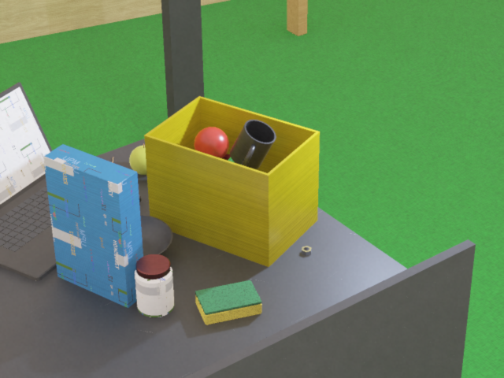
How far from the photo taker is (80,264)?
2362 millimetres

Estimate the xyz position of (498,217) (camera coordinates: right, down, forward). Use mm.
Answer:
(759, 88, 3686)

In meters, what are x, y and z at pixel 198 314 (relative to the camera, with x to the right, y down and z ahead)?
(-0.103, 0.243, 2.318)

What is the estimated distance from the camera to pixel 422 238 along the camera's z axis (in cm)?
359.8

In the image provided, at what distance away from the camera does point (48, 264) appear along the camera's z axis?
244.0cm

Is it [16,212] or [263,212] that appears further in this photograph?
[16,212]

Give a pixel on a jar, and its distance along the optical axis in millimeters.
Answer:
(154, 286), 2263 millimeters

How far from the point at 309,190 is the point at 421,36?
2.42 metres

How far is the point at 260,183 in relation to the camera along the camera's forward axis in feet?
7.71

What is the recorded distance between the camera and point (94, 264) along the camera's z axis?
7.656ft

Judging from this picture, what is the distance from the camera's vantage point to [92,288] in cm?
237.5

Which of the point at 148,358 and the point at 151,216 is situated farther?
the point at 151,216

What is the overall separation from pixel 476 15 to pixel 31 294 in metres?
3.05

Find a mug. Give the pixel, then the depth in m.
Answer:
[253,144], 2.423 m

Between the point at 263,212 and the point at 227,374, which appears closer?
the point at 227,374

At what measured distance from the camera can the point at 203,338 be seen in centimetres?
225.7

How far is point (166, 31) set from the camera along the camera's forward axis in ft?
12.15

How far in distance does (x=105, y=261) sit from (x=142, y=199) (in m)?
0.38

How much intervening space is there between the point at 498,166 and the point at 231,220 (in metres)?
1.73
